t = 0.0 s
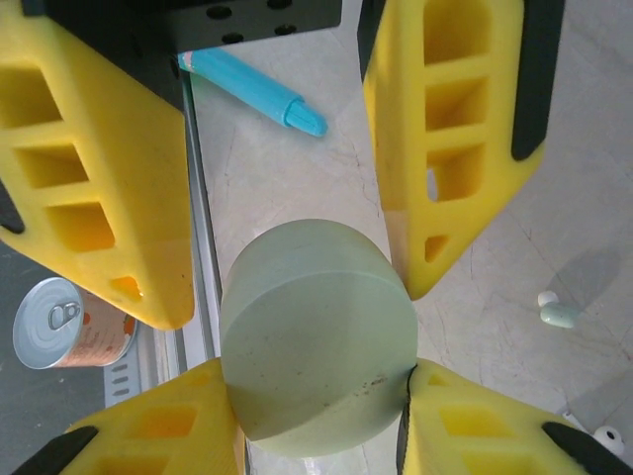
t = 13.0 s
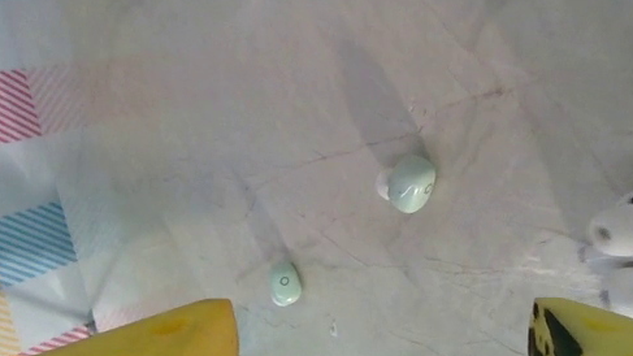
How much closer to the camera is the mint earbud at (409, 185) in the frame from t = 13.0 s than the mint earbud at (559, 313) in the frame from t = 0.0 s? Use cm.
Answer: 7.7 centimetres.
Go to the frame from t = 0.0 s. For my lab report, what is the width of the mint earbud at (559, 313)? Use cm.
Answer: Approximately 1.7 centimetres.
